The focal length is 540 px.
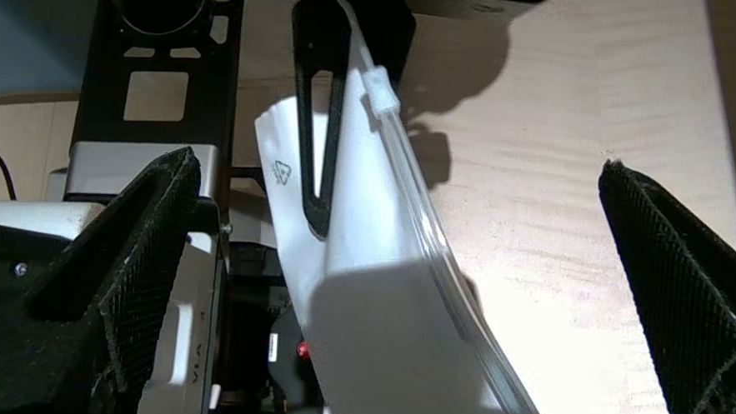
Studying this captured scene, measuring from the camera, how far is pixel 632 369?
1.014 ft

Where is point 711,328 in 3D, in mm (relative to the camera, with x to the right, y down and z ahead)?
(50, 18, 80)

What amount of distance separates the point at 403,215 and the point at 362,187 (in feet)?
0.047

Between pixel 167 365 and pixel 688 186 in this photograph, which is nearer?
pixel 688 186

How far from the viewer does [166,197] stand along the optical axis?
0.313 ft

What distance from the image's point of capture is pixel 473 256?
13.01 inches

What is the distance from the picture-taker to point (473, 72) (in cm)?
36.4

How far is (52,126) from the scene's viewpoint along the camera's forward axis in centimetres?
125.3

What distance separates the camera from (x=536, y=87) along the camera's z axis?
1.172 feet

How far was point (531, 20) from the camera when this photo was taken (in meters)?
0.370

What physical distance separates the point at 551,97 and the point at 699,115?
0.307ft

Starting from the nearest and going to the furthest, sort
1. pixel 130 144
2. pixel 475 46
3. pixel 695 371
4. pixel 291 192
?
pixel 695 371 < pixel 291 192 < pixel 475 46 < pixel 130 144

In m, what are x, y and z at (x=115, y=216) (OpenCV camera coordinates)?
(-0.041, 0.002, 0.086)

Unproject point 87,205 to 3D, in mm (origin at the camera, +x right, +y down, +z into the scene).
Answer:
(-140, -1, 265)

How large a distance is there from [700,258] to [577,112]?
28.5cm

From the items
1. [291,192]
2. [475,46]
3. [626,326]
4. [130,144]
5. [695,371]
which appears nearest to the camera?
[695,371]

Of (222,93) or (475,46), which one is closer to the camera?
(475,46)

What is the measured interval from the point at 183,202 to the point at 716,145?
35.0 cm

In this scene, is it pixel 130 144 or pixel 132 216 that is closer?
pixel 132 216

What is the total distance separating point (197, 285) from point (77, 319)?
0.386 metres

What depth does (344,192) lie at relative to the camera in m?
0.151

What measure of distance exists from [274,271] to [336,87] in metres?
0.748

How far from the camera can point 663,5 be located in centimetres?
36.7
